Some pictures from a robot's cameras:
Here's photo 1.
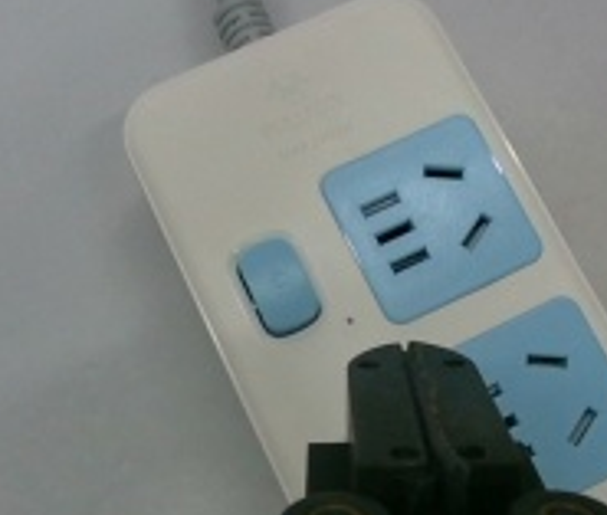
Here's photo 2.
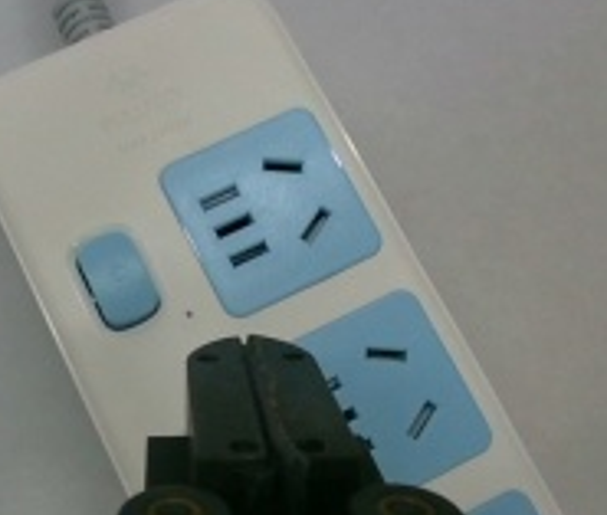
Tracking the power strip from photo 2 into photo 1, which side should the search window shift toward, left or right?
right
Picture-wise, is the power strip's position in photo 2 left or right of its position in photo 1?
left
